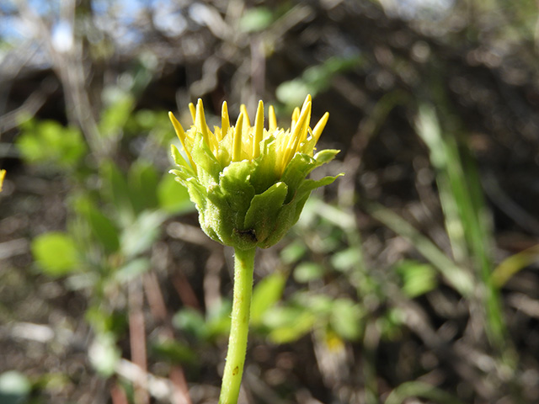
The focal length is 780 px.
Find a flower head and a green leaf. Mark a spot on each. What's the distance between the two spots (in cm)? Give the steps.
Flower head: pixel (250, 172), depth: about 10.7 cm
Green leaf: pixel (50, 144), depth: about 22.0 cm
Gap in the image plane: about 6.0 cm
Depth gap = 22.0 - 10.7 = 11.3 cm
Total distance = sqrt(gap in the image plane^2 + depth gap^2) = sqrt(6.0^2 + 11.3^2) = 12.8 cm
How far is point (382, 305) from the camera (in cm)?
22.5
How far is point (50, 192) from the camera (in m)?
0.254
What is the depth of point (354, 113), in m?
0.251
